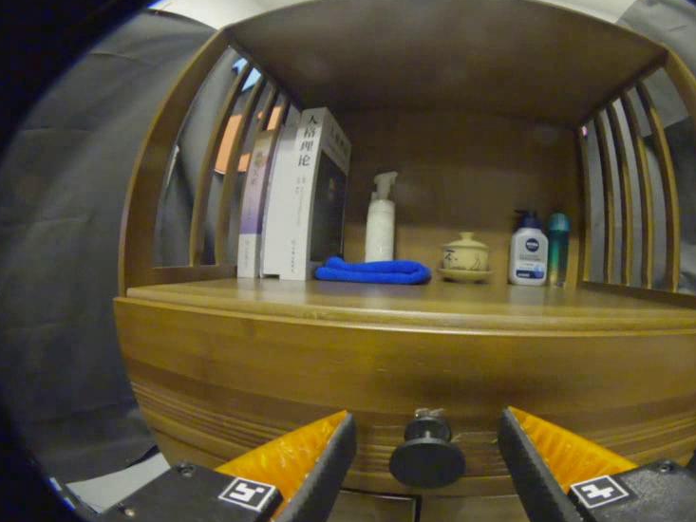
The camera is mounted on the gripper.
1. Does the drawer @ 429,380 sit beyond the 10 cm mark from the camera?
yes
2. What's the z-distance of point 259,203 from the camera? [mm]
about 397 mm
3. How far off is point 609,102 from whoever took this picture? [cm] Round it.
about 28 cm
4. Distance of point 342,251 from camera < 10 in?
no
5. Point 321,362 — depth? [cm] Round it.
about 16 cm
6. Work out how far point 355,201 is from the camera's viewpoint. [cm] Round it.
about 54 cm
